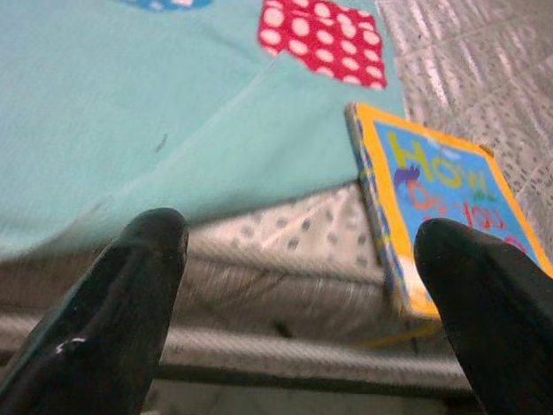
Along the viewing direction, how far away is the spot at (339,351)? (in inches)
around 10.1 in

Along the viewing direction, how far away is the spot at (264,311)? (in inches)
around 8.6 in

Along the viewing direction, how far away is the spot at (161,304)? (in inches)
around 3.1 in

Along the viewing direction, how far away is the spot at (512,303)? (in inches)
around 2.5 in

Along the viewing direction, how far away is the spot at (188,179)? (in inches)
around 8.2 in

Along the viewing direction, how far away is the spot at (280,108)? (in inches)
around 11.0 in

